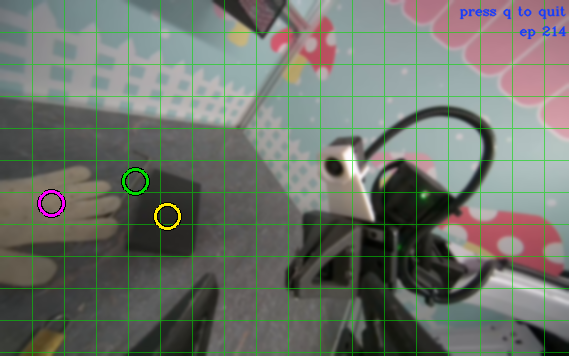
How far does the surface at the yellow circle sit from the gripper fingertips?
roughly 14.1 inches
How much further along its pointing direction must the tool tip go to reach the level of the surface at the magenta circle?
roughly 7.2 inches
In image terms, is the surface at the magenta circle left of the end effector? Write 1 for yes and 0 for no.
1
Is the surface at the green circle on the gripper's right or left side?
left
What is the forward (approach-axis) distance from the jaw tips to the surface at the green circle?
roughly 11.3 inches
